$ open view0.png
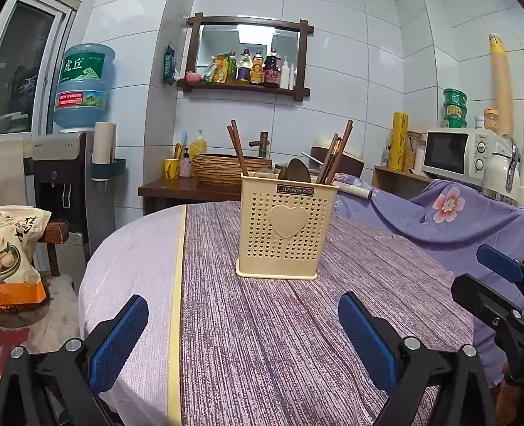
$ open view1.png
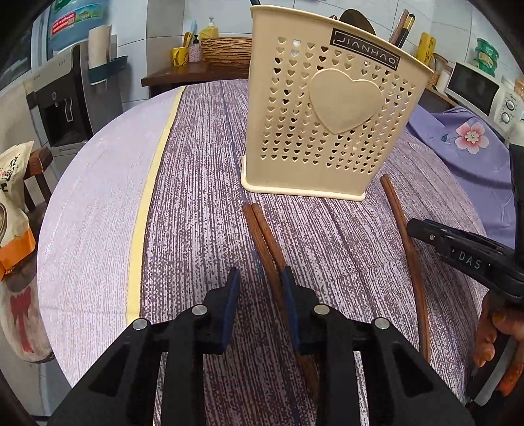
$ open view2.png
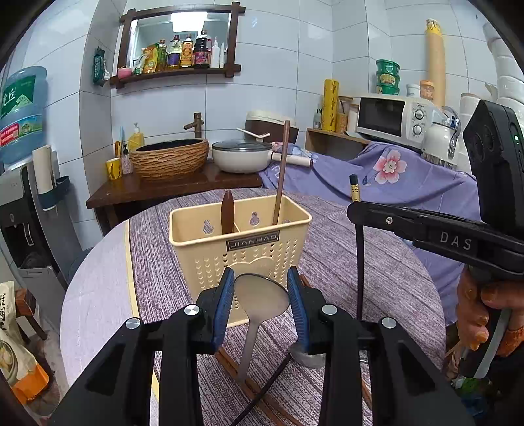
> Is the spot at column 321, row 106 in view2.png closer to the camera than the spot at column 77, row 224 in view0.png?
nope
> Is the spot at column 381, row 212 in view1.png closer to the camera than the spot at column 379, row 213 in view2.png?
nope
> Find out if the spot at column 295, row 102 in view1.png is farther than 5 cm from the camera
yep
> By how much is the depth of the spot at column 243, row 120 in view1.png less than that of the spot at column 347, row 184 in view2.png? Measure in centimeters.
52.7 cm
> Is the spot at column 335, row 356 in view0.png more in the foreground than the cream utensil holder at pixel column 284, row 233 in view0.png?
yep
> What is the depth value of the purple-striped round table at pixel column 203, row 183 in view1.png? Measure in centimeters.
about 18.3 cm
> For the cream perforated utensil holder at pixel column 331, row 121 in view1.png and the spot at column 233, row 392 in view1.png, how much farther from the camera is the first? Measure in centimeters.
about 4.5 cm
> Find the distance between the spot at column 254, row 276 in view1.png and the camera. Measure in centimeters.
about 13.3 cm
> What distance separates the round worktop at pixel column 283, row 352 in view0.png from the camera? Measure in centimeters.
about 21.5 cm
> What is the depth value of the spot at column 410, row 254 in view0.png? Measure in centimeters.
about 51.6 cm
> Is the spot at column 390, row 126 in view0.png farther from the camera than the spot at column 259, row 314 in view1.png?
yep
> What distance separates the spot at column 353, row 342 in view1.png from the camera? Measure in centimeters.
about 6.1 cm
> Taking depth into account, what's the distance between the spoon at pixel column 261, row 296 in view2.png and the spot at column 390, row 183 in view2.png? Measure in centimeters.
about 80.5 cm
